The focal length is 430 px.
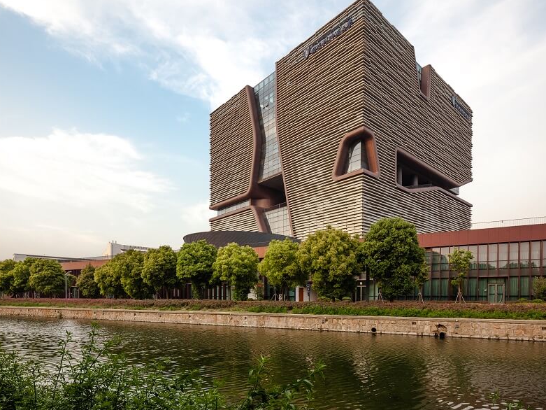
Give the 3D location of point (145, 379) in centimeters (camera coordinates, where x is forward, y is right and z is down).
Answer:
(1078, -313, 432)

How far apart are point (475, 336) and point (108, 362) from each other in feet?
109

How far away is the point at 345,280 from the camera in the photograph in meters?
50.6

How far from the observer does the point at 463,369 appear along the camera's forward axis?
23184 mm

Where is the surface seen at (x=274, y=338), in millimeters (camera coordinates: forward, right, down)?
(37718, 159, 11754)

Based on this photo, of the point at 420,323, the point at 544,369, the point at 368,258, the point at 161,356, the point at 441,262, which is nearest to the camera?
the point at 544,369

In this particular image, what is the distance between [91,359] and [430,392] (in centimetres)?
1489

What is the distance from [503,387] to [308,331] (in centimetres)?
2502

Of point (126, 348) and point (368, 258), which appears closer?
point (126, 348)

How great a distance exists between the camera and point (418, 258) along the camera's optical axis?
1913 inches

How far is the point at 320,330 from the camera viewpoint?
42.9m

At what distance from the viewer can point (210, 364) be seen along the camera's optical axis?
86.4ft

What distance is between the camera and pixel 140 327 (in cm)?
5025

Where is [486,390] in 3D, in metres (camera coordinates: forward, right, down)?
(19.09, 9.76, 8.46)

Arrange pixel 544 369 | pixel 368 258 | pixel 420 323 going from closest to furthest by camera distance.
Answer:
pixel 544 369 → pixel 420 323 → pixel 368 258

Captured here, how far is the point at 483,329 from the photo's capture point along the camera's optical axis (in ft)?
115

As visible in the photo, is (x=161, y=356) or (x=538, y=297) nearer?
(x=161, y=356)

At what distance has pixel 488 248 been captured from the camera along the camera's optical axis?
59.0m

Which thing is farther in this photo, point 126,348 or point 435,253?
point 435,253

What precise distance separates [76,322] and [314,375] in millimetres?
57736

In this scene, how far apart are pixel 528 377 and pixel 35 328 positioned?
161 feet

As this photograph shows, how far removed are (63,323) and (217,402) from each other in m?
55.1

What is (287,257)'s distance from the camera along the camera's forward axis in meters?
55.0
